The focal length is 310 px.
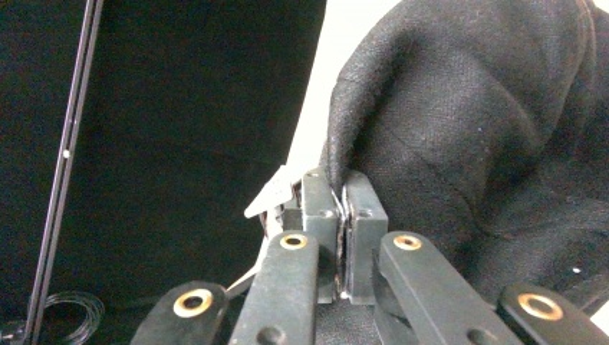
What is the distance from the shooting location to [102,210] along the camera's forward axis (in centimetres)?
112.4

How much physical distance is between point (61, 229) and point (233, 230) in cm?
63.9

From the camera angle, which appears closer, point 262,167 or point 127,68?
point 127,68

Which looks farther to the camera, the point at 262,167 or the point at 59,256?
the point at 262,167

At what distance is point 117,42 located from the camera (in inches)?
38.87

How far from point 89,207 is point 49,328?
0.490m

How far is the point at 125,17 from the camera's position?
980mm

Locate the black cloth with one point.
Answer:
(474,135)

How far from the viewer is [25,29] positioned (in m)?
0.862

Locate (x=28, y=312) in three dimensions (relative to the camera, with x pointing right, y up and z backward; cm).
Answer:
(-95.6, -48.4, -107.8)

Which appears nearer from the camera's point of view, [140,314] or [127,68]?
[127,68]

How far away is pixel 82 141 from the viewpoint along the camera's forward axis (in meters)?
1.022

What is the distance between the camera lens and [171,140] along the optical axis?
1174 millimetres

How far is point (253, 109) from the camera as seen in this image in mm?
1306

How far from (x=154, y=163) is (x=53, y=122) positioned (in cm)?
32.2

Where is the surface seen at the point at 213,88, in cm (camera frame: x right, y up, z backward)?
(-34.4, 32.5, -119.3)

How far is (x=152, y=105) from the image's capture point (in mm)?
1103

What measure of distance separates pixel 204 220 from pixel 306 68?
802mm
